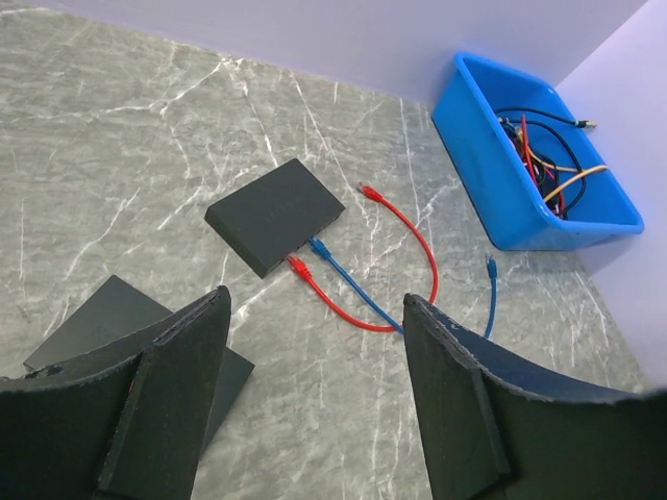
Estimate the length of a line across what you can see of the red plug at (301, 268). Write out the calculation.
Real size: about 3.8 cm
Opposite edges: (288, 255), (311, 278)
Apparent size = sqrt((311 - 288)^2 + (278 - 255)^2) = 33 px
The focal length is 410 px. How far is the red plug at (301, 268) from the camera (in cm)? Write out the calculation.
Distance from the camera = focal length * real size / apparent size = 410 * 3.8 / 33 = 47.2 cm
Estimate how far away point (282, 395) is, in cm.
41.7
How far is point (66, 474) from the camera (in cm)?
6.4
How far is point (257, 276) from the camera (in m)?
0.473
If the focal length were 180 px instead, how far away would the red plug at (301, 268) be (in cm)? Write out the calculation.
Distance from the camera = focal length * real size / apparent size = 180 * 3.8 / 33 = 20.7 cm
